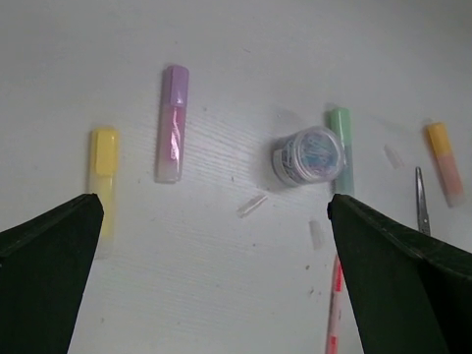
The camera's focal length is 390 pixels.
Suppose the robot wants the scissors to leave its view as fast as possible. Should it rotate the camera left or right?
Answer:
Left
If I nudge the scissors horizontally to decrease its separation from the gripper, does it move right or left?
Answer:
Left
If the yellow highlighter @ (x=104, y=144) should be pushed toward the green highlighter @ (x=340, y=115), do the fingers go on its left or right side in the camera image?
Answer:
Left
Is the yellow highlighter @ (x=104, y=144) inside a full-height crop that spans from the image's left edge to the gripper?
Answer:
Yes
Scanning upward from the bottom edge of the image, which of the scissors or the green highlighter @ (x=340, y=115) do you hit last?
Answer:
The green highlighter
